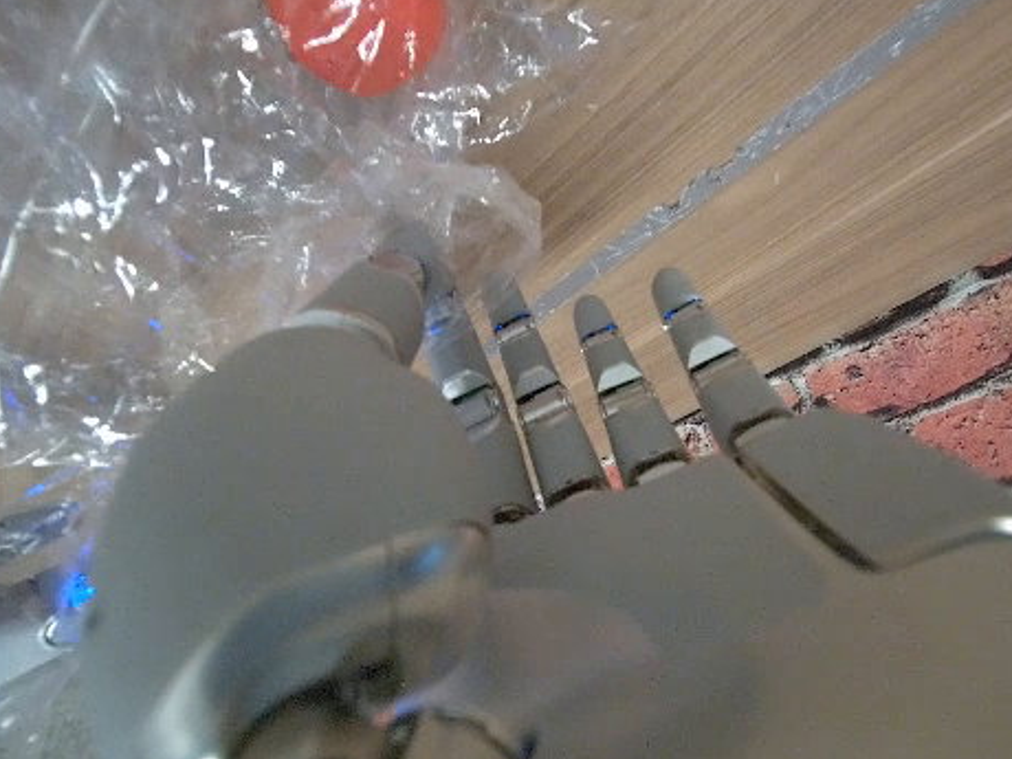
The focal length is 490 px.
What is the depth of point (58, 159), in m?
0.154
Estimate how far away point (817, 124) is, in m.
0.228
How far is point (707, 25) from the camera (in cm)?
17.9
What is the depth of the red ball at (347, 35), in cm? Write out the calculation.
Real span ≈ 4.6 cm
Edge pixels: (282, 35), (443, 35)
Span in pixels = 443 - 282 = 161 px
Distance from the camera = focal length × real span / span in pixels = 490 × 4.6 / 161 = 14.0 cm
